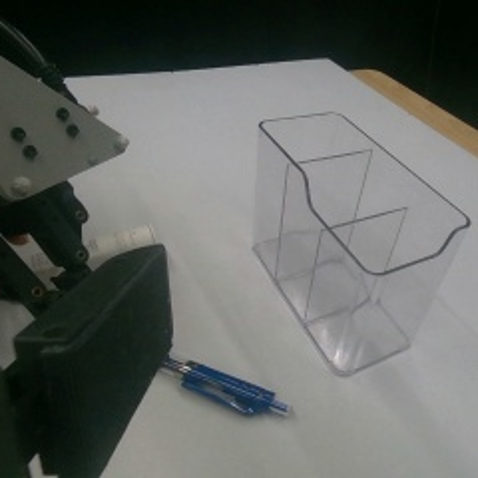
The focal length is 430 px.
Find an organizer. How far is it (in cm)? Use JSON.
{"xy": [359, 232], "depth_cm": 24.0}
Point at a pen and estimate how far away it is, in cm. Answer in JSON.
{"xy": [224, 389], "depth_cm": 22.9}
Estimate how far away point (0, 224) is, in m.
0.23
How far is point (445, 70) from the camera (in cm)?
158.8
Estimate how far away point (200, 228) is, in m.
0.34
